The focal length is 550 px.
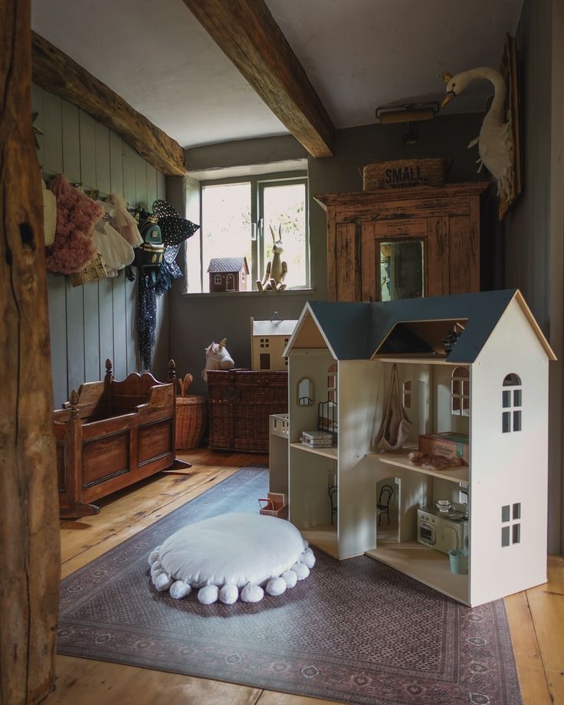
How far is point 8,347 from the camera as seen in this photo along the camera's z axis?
5.03ft

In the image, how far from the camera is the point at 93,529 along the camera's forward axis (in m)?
3.03

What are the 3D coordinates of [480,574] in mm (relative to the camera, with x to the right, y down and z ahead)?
(761, 852, 2123)

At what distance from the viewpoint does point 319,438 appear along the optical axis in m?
2.74

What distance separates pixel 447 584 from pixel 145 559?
1367 mm

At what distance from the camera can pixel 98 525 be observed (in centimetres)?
310

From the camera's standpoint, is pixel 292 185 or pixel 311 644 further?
pixel 292 185

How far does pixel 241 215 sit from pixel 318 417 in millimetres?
3045

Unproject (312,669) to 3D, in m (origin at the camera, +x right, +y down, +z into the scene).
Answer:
(0.09, 0.99, 1.72)

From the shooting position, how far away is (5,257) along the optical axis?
1.53 m

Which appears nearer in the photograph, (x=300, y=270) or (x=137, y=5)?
(x=137, y=5)

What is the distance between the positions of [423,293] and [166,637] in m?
2.66

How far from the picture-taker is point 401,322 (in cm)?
255

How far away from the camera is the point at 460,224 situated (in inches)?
146

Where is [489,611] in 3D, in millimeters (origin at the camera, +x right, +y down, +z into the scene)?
(779, 975, 2078)

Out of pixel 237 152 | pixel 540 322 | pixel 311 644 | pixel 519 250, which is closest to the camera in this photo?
pixel 311 644

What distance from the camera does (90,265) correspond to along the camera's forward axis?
395 centimetres

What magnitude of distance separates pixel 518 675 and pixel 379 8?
319 cm

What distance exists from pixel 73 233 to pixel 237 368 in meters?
2.19

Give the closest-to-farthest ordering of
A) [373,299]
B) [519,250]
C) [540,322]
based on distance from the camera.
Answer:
[540,322], [519,250], [373,299]

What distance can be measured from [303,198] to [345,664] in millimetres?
4248

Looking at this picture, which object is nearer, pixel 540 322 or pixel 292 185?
pixel 540 322

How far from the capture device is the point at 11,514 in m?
1.54
